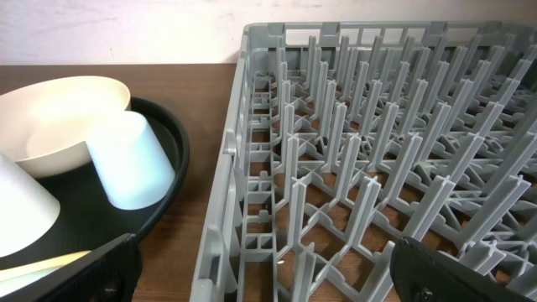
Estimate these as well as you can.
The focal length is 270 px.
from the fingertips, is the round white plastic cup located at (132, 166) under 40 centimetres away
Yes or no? yes
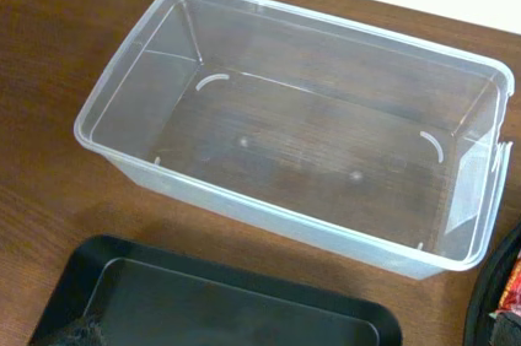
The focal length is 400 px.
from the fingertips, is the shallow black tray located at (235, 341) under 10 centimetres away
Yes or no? no
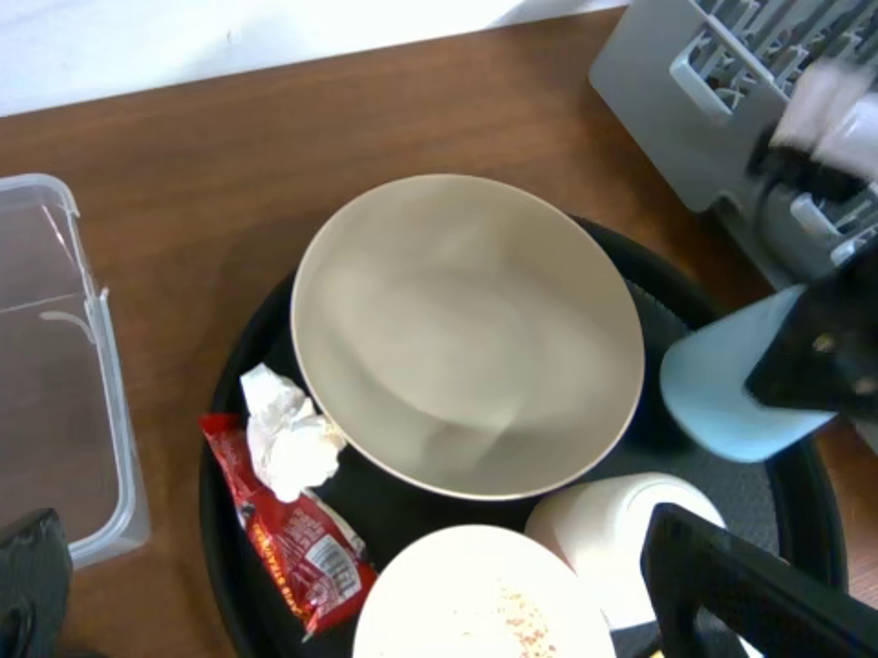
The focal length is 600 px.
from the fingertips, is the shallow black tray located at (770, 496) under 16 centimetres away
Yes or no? no
